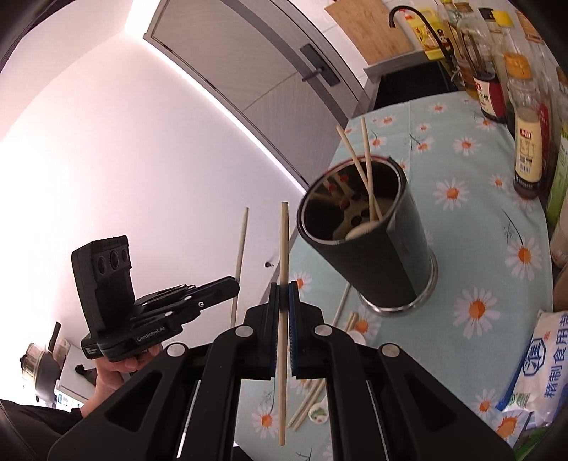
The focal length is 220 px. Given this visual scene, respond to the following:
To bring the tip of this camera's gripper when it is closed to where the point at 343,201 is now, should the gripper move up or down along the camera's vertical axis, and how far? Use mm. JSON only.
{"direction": "up", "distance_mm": 74}

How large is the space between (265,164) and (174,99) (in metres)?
0.893

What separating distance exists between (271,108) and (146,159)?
0.881 m

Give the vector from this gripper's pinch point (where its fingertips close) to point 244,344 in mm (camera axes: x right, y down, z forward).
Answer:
(-15, 3, -58)

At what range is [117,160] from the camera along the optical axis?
1007 millimetres

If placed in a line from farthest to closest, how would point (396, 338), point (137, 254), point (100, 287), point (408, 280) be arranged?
1. point (137, 254)
2. point (396, 338)
3. point (408, 280)
4. point (100, 287)

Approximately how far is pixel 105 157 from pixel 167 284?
3.024ft

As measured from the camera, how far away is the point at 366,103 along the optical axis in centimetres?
62.6

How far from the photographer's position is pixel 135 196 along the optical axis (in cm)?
111.0

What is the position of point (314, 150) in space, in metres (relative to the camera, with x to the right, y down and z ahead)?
(0.239, -0.611, 1.477)

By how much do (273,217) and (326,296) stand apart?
147.3 centimetres

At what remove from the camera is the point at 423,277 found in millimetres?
201

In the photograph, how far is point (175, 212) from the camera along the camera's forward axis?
4.211ft

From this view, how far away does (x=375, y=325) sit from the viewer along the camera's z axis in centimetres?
24.4

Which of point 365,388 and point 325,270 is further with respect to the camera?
point 325,270

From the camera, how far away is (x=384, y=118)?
19.51 inches

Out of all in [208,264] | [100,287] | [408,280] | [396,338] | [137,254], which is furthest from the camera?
[208,264]

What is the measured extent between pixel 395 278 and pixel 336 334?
0.134m

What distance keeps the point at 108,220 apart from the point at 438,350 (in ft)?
4.896

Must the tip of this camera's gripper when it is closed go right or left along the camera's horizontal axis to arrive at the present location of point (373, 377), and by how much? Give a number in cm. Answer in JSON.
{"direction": "right", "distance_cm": 3.1}

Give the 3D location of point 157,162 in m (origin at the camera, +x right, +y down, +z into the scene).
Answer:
(-0.792, -0.471, 1.180)

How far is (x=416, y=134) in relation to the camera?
15.01 inches

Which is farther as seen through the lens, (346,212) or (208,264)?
(208,264)

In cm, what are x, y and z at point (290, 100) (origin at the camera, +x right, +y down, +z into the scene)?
(5.9, -84.2, 117.2)

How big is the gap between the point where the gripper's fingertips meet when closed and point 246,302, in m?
1.590

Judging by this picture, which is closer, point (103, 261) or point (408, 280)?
point (103, 261)

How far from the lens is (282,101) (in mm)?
1199
